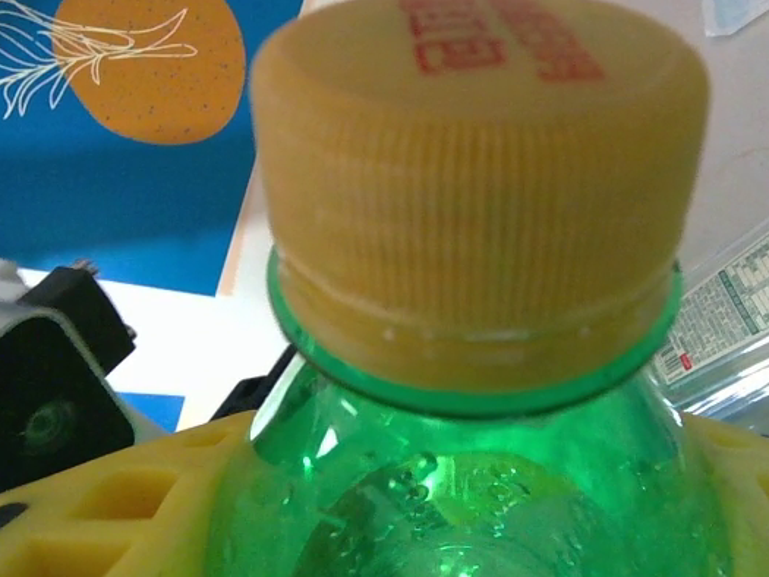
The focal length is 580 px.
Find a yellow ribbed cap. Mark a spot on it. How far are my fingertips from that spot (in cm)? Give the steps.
Where the fingertips would meet: at (466, 443), depth ≈ 9.4 cm
Yellow ribbed cap: at (479, 153), depth ≈ 5.3 cm
Ahead = object depth - fingertip depth = 5.3 - 9.4 = -4.1 cm
Right of the fingertips ≈ 0.1 cm
Down from the fingertips ≈ -4.1 cm
Total distance = √(ahead² + right² + down²) = √((-4.1)² + 0.1² + (-4.1)²) = 5.8 cm
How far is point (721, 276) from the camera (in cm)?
21.1
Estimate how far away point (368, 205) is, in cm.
5.6
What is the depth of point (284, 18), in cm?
55.9
